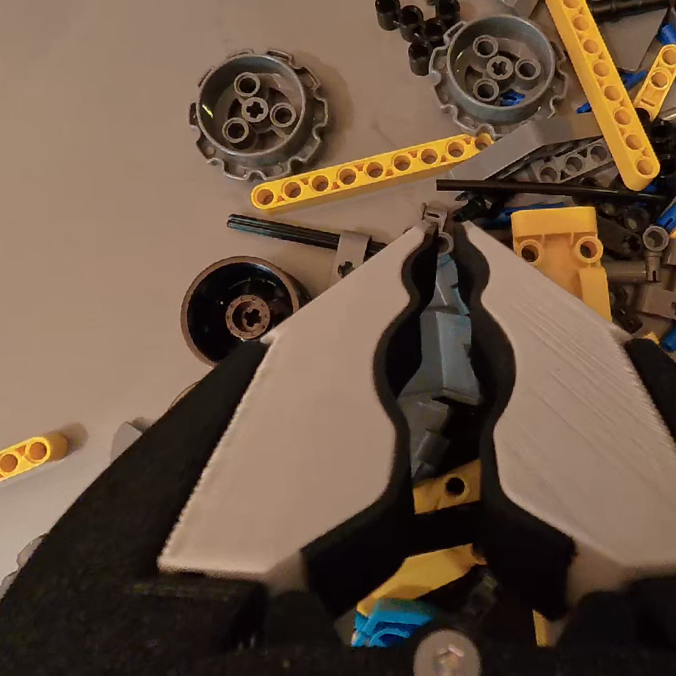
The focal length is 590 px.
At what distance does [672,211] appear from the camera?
152 mm

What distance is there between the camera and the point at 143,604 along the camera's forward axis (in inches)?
2.67

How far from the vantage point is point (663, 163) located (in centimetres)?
14.9

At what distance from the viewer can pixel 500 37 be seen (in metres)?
0.161

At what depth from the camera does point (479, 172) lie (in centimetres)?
15.7

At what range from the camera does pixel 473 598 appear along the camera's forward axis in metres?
0.152

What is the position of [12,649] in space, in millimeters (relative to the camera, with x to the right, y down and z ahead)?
(-29, 29, 67)

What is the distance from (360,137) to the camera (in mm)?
176

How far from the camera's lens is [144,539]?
0.243 feet

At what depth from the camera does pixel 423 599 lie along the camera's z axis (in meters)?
0.154
